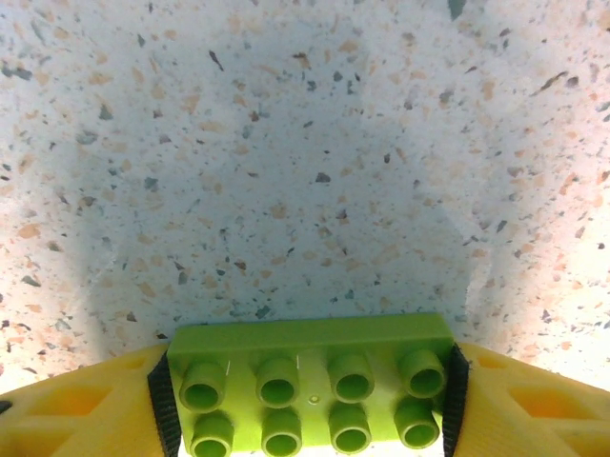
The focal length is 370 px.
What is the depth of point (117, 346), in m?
0.09
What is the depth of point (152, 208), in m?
0.08
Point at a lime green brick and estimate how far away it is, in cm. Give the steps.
Position in the image: (346, 383)
Endpoints: (175, 394), (445, 380)
Size in the image = √((445 - 175)² + (394 - 380)²) = 270 px
True size ≈ 5.9 cm
Distance from the camera = focal length × true size / size in the image = 370 × 5.9 / 270 = 8.1 cm
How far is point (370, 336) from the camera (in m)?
0.08
